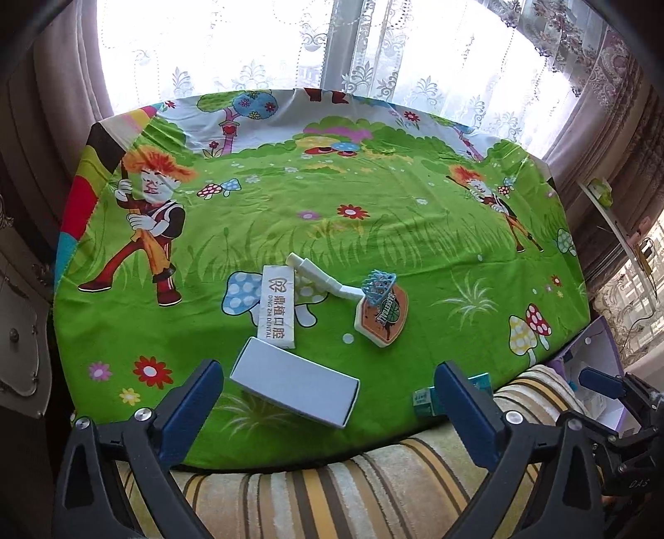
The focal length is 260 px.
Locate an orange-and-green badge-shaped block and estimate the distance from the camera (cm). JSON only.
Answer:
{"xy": [382, 314], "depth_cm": 22.8}

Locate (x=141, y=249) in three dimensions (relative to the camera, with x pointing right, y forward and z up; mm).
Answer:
(-209, 232, 42)

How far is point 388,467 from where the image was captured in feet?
0.473

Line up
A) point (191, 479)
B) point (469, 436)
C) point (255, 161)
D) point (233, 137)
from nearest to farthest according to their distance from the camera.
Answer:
point (469, 436), point (191, 479), point (255, 161), point (233, 137)

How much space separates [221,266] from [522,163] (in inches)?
26.14

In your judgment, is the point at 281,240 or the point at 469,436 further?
the point at 281,240

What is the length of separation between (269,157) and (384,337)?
336 millimetres

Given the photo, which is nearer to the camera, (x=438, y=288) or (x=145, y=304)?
(x=145, y=304)

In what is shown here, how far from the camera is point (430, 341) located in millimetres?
237

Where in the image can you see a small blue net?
[379, 287]

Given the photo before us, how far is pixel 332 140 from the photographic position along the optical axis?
1.463 ft

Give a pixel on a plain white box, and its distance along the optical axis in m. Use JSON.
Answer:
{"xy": [294, 390], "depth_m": 0.158}

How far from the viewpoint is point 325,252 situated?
0.911ft

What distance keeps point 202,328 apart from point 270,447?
0.388 ft

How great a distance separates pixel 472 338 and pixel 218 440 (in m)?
0.266

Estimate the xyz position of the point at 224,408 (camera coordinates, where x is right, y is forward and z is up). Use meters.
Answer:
(-0.083, 0.178, -0.098)

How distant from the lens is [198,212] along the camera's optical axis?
0.289 m

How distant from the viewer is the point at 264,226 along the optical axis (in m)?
0.287

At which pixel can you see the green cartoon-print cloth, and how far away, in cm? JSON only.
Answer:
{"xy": [373, 207], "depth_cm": 33.6}

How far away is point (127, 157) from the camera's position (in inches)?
9.20

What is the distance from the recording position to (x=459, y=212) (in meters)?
0.371
